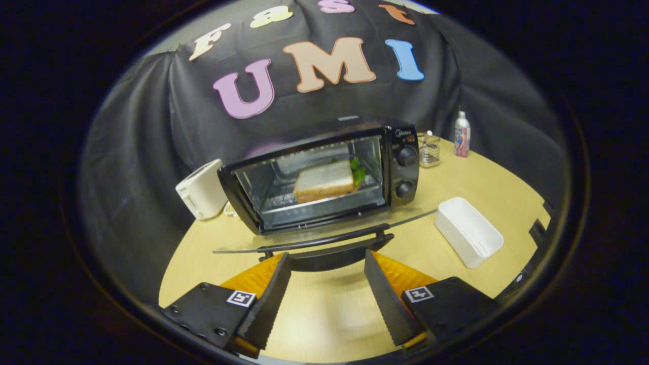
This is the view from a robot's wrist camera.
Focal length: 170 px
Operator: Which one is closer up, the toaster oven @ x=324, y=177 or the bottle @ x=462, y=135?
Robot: Between the toaster oven @ x=324, y=177 and the bottle @ x=462, y=135, the lens is nearest to the toaster oven.
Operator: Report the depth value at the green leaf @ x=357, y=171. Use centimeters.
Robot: The distance from the camera to the green leaf @ x=357, y=171 is 32.2 cm.
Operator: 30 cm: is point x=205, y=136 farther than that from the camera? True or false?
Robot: true
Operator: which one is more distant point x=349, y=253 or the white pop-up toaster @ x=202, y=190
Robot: Of point x=349, y=253 and the white pop-up toaster @ x=202, y=190, the one sitting further away is the white pop-up toaster @ x=202, y=190.
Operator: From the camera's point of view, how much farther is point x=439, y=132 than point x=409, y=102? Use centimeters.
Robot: In this image, point x=439, y=132 is behind point x=409, y=102 by roughly 9.3 cm.
